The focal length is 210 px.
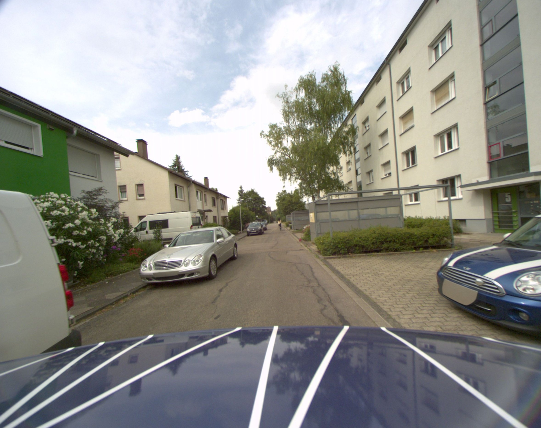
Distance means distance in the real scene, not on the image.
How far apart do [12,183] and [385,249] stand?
41.3ft

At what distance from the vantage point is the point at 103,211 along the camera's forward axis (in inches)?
292

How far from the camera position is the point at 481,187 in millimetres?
9348

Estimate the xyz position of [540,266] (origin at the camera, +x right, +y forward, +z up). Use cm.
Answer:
(329, 241, -65)

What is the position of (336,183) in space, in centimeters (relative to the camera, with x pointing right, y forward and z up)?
(678, 2116, 301)

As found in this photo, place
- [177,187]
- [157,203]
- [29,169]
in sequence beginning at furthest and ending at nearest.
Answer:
1. [177,187]
2. [157,203]
3. [29,169]

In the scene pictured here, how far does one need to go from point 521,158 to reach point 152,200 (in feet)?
78.8

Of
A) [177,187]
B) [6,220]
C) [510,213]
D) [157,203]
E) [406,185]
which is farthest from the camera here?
[177,187]

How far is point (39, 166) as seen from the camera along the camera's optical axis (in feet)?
25.7

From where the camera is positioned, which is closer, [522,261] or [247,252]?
[522,261]

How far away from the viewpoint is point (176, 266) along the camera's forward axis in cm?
511

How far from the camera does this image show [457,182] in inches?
458

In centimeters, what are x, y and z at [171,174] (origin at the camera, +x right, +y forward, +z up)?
(-876, 1894, 343)

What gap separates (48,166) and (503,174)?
19827mm

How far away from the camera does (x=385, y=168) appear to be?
19.3m

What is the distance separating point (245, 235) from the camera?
24.3 metres

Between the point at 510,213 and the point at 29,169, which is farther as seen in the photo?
the point at 510,213

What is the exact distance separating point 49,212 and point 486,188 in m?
15.6

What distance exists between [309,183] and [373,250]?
13723mm

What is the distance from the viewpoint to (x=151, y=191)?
60.3 feet

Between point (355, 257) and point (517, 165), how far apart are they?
1022 cm

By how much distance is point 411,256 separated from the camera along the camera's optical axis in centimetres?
706

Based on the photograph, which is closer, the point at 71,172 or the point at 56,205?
the point at 56,205
